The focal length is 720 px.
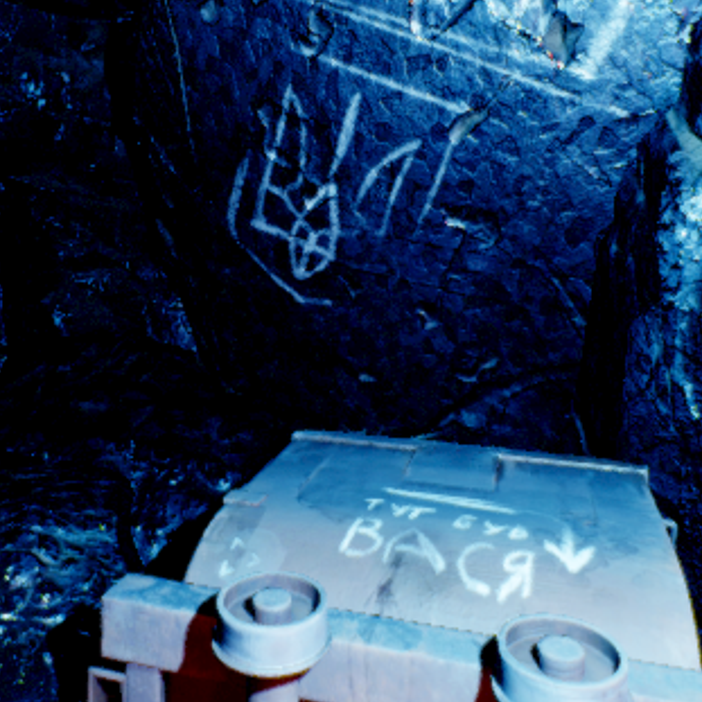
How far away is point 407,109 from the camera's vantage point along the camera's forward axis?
269 centimetres

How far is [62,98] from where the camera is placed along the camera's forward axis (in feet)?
13.3

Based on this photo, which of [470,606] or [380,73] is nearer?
[470,606]

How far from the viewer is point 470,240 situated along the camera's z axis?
2969mm

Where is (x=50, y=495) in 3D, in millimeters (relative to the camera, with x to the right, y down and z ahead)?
(-1207, 552, 2987)

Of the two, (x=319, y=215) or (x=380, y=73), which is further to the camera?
(x=319, y=215)

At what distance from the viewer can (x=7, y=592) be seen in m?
2.59

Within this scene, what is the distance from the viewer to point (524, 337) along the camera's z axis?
10.5ft

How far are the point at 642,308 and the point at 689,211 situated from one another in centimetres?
39

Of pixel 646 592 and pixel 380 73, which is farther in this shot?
pixel 380 73

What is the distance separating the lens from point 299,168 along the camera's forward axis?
299cm

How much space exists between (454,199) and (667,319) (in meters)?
0.89

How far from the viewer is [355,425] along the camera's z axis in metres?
3.81

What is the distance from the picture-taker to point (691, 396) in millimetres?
2542

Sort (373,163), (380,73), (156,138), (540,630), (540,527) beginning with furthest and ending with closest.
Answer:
(156,138), (373,163), (380,73), (540,527), (540,630)

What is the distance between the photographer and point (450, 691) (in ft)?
6.00

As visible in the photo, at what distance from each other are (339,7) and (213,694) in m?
2.23

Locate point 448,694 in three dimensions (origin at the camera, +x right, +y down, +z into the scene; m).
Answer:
(0.22, 0.76, 1.83)

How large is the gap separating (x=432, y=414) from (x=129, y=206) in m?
2.15

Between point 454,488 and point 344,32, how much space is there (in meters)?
1.68

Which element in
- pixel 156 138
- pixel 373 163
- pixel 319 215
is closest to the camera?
pixel 373 163

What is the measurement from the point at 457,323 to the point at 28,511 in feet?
6.20

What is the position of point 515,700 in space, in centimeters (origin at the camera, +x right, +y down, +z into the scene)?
(33, 68, 162)
